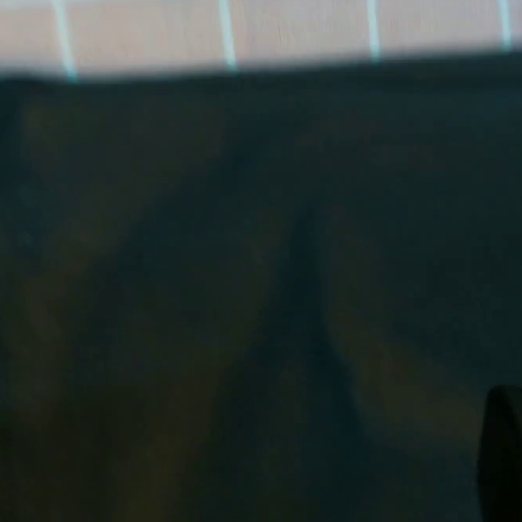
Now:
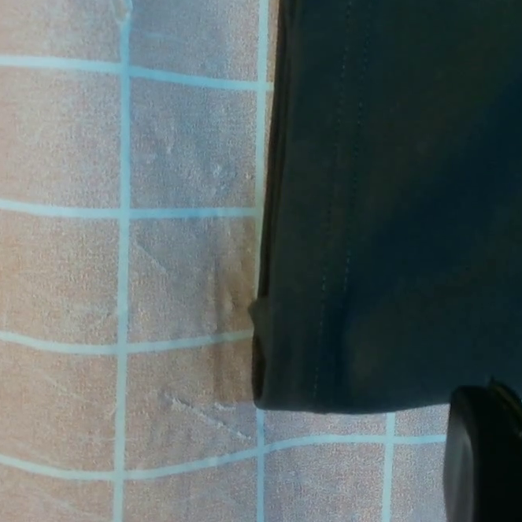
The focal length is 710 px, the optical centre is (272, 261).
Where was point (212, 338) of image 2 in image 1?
out of view
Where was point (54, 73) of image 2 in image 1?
out of view
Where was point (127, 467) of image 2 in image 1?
out of view
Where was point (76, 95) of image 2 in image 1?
out of view
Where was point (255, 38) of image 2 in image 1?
out of view
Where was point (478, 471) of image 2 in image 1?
on the gripper
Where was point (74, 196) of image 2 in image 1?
out of view
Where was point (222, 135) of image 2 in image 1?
out of view
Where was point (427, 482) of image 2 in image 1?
out of view
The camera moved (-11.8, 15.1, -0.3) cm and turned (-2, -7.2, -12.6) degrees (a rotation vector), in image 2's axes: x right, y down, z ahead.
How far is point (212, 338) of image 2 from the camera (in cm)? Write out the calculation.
In image 1: out of view, so can't triangulate
Depth: about 23.4 cm
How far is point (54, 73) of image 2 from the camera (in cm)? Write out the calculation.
In image 1: out of view, so can't triangulate
Depth: about 21.6 cm
